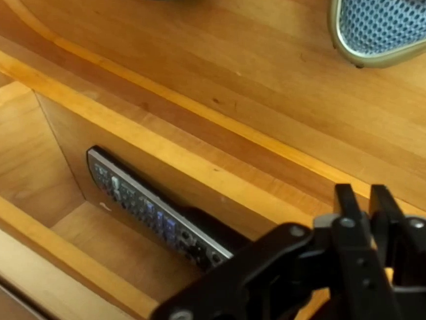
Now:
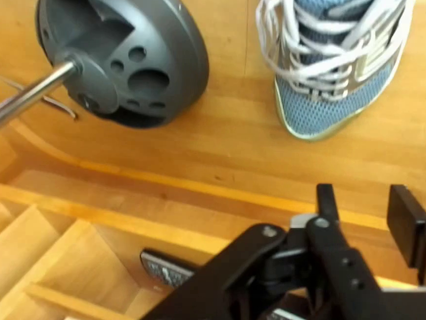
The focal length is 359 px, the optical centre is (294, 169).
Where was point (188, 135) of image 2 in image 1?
[196, 31]
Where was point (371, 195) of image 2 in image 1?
[402, 170]
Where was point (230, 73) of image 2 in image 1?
out of view
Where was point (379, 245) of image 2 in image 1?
hidden
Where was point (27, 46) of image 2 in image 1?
out of view
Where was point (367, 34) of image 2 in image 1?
out of view
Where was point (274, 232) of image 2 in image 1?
on the gripper
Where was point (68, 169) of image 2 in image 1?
[40, 44]
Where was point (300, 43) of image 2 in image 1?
out of view
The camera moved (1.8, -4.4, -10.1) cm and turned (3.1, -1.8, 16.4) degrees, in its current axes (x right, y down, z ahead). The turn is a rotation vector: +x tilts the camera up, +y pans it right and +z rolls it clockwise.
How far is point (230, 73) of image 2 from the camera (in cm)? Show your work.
In image 1: out of view, so can't triangulate
Estimated depth ~ 39.8 cm
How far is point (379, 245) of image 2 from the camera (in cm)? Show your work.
In image 1: hidden, so can't triangulate
Estimated depth ~ 49.4 cm
